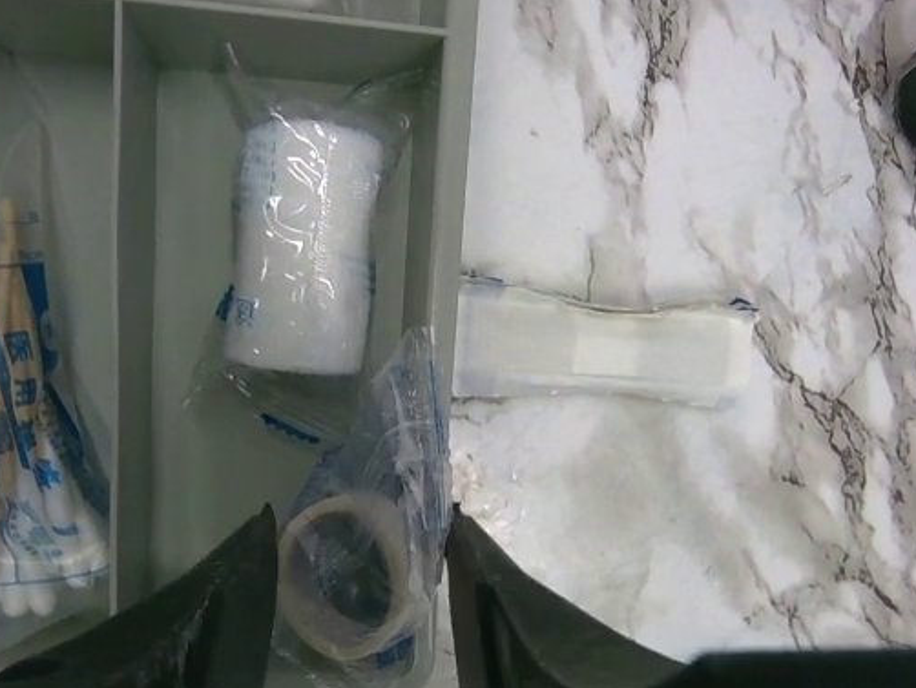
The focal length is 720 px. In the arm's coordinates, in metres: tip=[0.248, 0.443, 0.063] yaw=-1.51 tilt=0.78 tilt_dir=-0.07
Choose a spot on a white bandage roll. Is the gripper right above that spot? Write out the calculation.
White bandage roll: at (309, 174)
Where the gripper would land: (360, 532)
Gap right in the picture ≈ -0.010 m
Gap up in the picture ≈ 0.074 m
Picture right, in the arm's axes = (cos(yaw), sin(yaw)) = (cos(-1.51), sin(-1.51)) = (0.061, -0.998)
Picture up, in the arm's axes = (-sin(yaw), cos(yaw)) = (0.998, 0.061)
Move = gap right × picture right + gap up × picture up = -0.010 × (0.061, -0.998) + 0.074 × (0.998, 0.061) = (0.073, 0.014) m
Goal = tip + move = (0.248, 0.443) + (0.073, 0.014) = (0.321, 0.457) m
Length of the move = √(0.073² + 0.014²) = 0.074 m
Lined up (within 0.02 m)? 0.074 ≥ 0.02, so no
